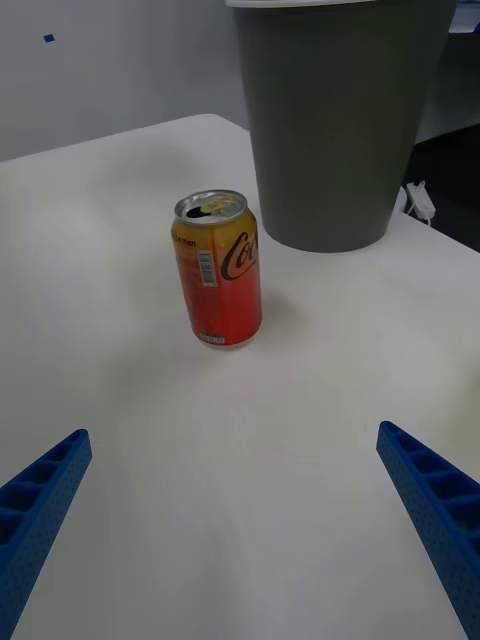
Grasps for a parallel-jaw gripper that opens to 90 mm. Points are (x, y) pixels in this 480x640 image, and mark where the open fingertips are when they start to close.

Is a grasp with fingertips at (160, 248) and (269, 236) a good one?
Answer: Yes

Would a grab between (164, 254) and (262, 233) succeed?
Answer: Yes

